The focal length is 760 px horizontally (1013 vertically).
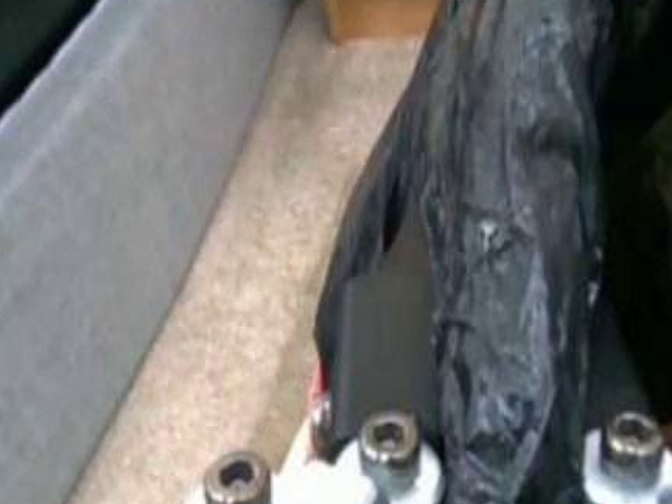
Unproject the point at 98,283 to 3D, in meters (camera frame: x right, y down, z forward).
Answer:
(-0.182, 0.019, 0.603)

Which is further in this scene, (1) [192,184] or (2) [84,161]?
(1) [192,184]

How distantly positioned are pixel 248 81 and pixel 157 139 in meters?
0.200

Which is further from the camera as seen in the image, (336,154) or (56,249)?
(336,154)

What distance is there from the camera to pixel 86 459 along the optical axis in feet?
1.935

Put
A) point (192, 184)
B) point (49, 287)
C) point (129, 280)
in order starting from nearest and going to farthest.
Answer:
point (49, 287)
point (129, 280)
point (192, 184)

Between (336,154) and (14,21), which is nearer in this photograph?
(14,21)

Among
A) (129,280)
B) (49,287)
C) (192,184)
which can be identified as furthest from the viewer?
(192,184)

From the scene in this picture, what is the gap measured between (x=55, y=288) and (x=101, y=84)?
5.02 inches

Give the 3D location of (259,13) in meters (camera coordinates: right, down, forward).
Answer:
(-0.087, -0.208, 0.895)

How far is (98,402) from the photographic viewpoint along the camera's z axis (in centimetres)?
60.3

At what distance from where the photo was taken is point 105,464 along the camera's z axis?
0.595 m

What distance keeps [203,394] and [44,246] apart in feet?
0.517

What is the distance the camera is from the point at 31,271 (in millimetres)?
541

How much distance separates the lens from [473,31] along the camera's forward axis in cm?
11.2

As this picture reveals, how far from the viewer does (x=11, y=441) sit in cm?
52.4

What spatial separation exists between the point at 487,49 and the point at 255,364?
1.814 ft

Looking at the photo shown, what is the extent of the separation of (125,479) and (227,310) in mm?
151

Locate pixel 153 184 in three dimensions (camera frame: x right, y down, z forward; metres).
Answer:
(-0.155, -0.044, 0.669)

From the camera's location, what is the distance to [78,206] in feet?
1.906

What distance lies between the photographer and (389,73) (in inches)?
34.90

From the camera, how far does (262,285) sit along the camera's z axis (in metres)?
0.703

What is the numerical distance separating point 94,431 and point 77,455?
0.020 m
